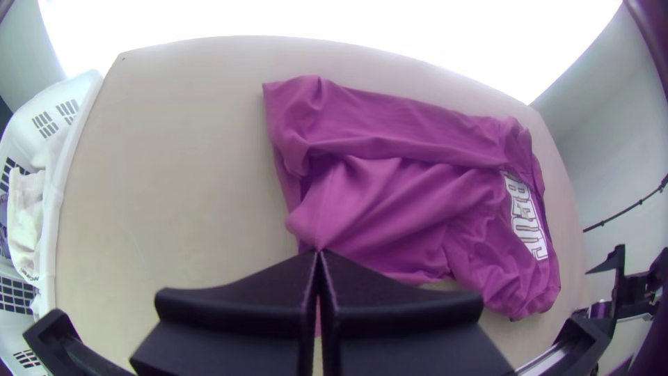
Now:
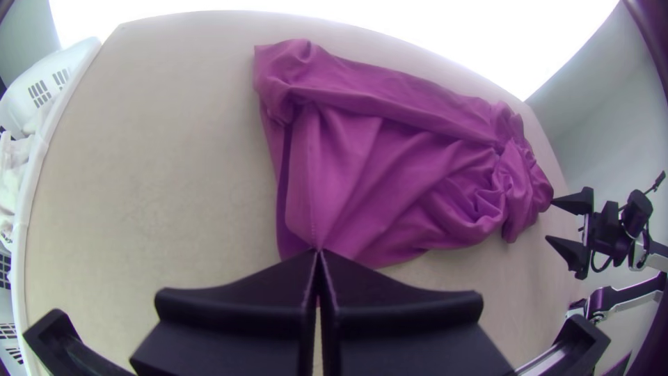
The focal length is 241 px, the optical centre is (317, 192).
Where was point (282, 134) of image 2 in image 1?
[298, 186]
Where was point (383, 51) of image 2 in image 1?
[391, 73]
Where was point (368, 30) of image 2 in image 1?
[375, 48]
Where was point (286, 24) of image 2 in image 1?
[292, 48]
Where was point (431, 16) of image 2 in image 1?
[438, 28]
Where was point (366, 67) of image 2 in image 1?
[375, 97]
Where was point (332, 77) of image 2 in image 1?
[343, 114]
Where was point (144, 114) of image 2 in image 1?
[157, 163]
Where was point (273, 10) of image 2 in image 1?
[277, 31]
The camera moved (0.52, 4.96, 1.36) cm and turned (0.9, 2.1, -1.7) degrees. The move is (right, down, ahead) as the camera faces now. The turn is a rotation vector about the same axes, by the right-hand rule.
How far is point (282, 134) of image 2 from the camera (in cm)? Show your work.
Match in image 1: (298, 186)
Lens distortion: small
Corrected for the turn = (298, 186) rotated by (-0.9, -2.1, 1.7) degrees = (289, 189)
Disparity in y = 189 − 134 = 55 px
Pixels from centre = 189 − 192 = -3 px
Depth = (focal length × move down − pixels from centre × move ahead) ÷ disparity = (241 × 4.96 − (-3) × 1.36) ÷ 55 = (1195.36 − (-4.08)) ÷ 55 = 1199.44 ÷ 55 = 21.8 cm
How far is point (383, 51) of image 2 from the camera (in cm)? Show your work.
Match in image 1: (391, 73)
Lens distortion: too large to triangulate
Depth by eye ≈ 35.1 cm
